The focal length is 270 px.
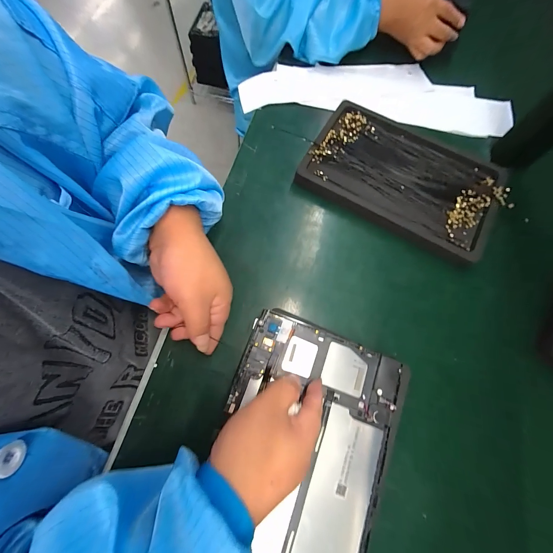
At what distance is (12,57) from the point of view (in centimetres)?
15.4

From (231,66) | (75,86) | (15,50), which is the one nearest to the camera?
(15,50)

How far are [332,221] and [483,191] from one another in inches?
7.97

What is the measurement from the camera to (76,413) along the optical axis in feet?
0.791

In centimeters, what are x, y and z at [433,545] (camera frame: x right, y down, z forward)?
(14.4, 24.7, 24.7)

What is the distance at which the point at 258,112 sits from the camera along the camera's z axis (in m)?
0.403

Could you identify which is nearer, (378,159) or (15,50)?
(15,50)

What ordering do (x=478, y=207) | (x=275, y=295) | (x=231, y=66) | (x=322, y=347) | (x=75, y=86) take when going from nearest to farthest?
(x=75, y=86) < (x=322, y=347) < (x=275, y=295) < (x=478, y=207) < (x=231, y=66)

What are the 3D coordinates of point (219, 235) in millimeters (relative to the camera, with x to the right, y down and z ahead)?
(-66, -48, 316)

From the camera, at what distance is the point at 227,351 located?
290 mm

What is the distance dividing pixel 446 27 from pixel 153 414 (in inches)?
25.24

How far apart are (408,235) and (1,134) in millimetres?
366

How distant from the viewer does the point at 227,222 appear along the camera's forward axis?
1.061 feet

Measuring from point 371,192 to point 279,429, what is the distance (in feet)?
0.981

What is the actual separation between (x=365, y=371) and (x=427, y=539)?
158 mm

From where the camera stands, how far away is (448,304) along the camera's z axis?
0.312 meters

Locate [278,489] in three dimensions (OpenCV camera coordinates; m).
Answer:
(0.001, 0.133, 0.168)

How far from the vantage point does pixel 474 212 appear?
0.346 m

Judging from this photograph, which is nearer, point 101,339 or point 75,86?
point 75,86

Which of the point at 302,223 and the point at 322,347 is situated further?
the point at 302,223

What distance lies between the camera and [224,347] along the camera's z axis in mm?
291

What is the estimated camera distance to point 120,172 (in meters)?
0.212

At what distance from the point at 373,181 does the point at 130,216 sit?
0.292 metres
